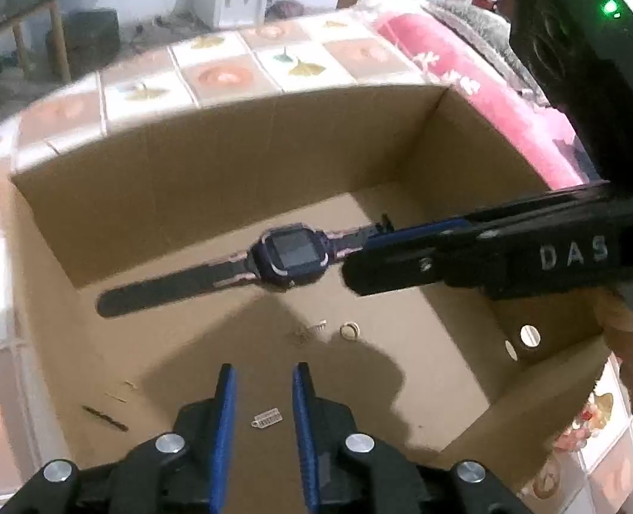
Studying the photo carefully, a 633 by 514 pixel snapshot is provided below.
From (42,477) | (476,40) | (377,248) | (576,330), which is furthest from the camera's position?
(476,40)

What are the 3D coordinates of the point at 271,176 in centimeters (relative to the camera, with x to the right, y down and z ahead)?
(-2.9, -5.4, 24.1)

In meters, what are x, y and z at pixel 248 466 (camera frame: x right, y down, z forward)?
(-0.036, 0.120, 0.184)

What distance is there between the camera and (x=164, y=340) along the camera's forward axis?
21.0 centimetres

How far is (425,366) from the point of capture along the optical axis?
24.7cm

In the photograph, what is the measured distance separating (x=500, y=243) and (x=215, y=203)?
18.3 cm

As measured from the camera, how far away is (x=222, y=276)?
0.783 feet

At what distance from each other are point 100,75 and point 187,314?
0.354m

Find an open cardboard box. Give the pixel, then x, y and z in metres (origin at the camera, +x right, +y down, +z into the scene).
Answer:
(239,156), at (-0.044, -0.060, 0.208)

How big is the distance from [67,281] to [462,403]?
0.921 ft

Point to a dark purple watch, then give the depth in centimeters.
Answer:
[290,257], 24.9 centimeters

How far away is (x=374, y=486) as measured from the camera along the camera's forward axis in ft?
0.205

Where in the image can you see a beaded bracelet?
[589,422]

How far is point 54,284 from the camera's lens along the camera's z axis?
0.489 ft

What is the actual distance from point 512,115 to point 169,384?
52.9 centimetres

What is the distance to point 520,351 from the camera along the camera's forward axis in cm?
26.9

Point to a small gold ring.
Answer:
[349, 330]

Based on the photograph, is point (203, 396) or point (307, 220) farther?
point (307, 220)

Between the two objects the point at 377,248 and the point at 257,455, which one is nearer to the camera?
the point at 377,248

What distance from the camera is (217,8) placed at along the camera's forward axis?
129.6 centimetres

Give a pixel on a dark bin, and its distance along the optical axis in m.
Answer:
(92, 39), 0.930 m

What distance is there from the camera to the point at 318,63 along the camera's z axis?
424 mm
